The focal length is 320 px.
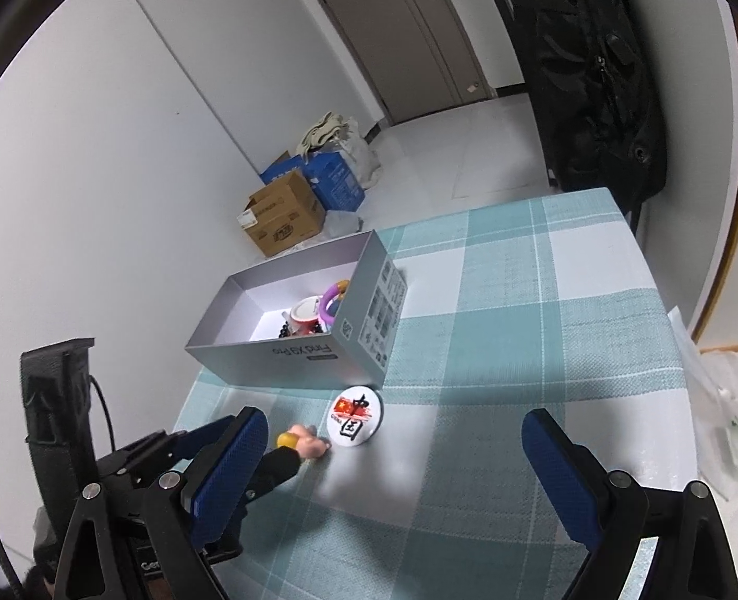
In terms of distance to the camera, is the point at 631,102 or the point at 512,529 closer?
the point at 512,529

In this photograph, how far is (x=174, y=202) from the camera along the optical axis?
963 millimetres

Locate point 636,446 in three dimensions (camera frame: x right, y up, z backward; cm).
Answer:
(12.6, -6.9, -10.2)

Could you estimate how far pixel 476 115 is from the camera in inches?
68.44

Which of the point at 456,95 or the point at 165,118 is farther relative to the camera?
the point at 456,95

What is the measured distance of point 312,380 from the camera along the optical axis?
226 millimetres

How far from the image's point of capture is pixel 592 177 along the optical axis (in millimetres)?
329

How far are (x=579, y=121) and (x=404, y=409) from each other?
388 mm

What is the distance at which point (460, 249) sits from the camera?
26.9 centimetres

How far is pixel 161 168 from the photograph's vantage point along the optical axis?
90.7 centimetres

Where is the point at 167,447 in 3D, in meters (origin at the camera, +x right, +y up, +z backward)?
(-0.140, -0.096, -0.170)

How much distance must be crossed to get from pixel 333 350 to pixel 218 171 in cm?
124.0

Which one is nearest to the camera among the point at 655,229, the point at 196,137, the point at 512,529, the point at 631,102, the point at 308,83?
the point at 512,529

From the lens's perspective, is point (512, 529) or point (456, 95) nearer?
point (512, 529)

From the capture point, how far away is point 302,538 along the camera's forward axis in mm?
155

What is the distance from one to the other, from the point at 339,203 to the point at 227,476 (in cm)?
135.4

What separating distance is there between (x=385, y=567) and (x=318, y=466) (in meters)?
0.08

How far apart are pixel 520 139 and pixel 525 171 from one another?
366 mm

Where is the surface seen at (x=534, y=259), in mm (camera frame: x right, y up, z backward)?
(123, 32, -217)

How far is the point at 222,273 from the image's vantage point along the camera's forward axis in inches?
44.61

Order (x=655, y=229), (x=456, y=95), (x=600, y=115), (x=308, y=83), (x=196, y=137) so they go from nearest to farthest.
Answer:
1. (x=600, y=115)
2. (x=655, y=229)
3. (x=196, y=137)
4. (x=308, y=83)
5. (x=456, y=95)

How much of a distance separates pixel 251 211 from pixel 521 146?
1.17m

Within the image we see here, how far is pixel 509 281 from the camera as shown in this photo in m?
0.22
